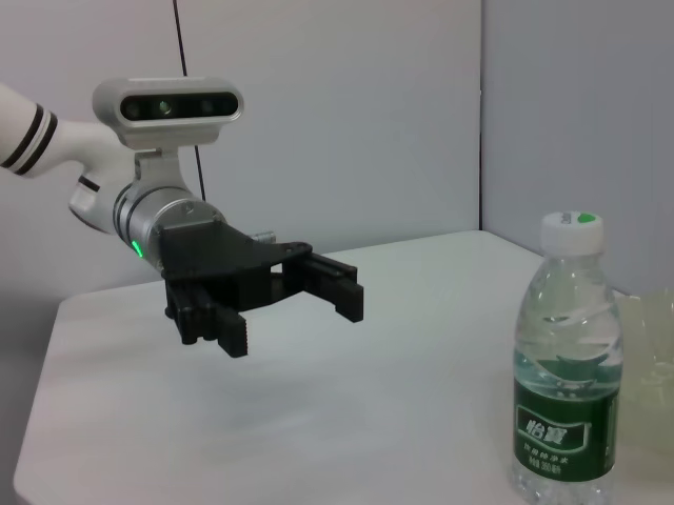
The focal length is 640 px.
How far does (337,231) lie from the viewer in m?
0.938

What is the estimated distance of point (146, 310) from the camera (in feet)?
2.484

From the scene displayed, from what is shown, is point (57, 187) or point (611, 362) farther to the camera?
point (57, 187)

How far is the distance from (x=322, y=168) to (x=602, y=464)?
61.3 centimetres

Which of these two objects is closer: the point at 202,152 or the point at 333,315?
the point at 333,315

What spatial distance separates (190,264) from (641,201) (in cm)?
48.7

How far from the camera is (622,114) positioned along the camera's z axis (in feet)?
2.157

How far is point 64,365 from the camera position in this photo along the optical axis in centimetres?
63.2

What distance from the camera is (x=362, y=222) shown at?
3.088 ft

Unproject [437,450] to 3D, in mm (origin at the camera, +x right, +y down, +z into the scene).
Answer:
(67, 141, 459)

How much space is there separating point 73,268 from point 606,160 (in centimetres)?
66.2

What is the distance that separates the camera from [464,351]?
0.601 meters

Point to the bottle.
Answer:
[563,367]

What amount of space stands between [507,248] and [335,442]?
0.491m

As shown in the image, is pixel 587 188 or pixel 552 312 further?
pixel 587 188

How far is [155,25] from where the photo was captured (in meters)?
0.795

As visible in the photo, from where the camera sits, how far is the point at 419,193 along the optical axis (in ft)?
3.098

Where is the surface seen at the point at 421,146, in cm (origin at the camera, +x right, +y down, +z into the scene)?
(11.2, -15.5, 92.3)
